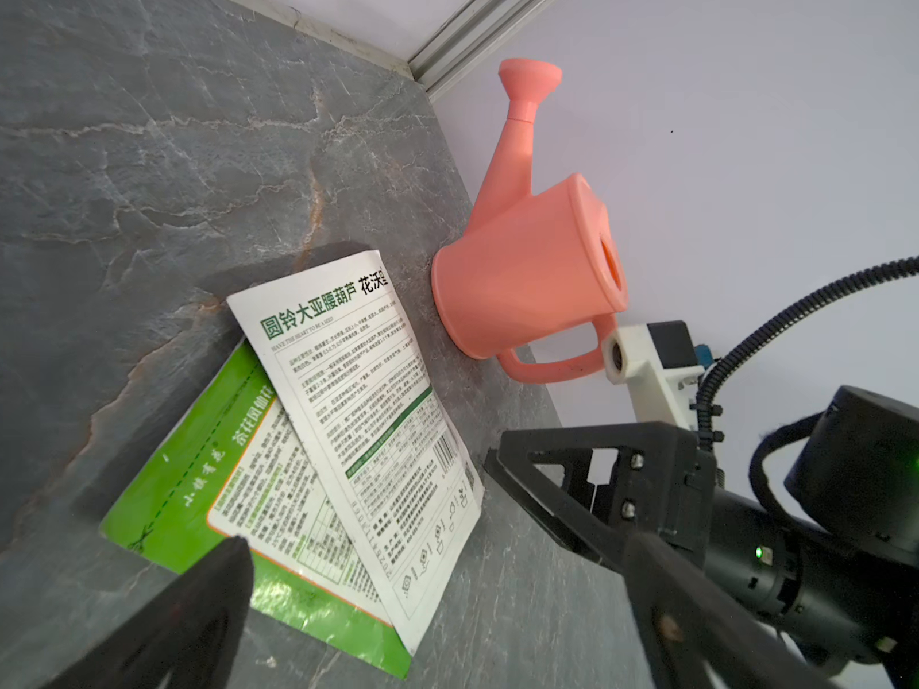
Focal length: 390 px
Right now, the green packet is 3.4 inches from the gripper tips.
